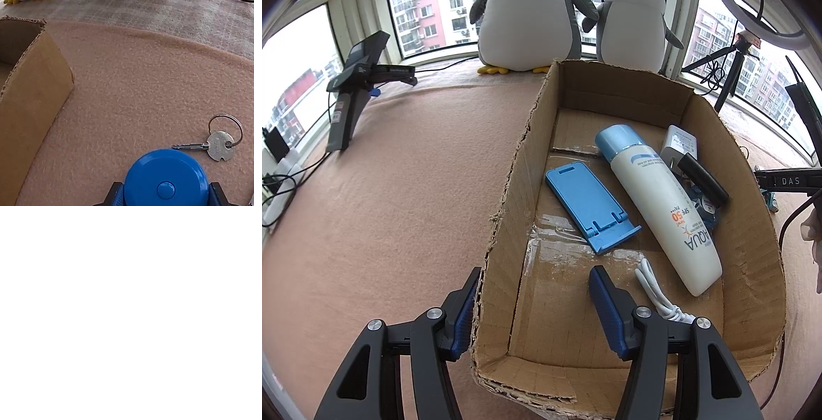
> Quick sanity check: the round blue plastic tape measure at (164,190) more than 8 inches out from the camera?
No
> Quick sanity check: the pink fleece cloth at (197,77) more than 2.6 inches out from the camera?
Yes
> Quick sanity check: the spot at (238,51) more than 9 inches out from the camera?
No
> Quick sanity check: the spot at (157,39) more than 16 inches out from the camera?
No
> Quick sanity check: the spot at (122,82) more than 12 inches out from the camera?
No
> Quick sanity check: the spot at (66,144) more than 3 inches out from the camera?
Yes
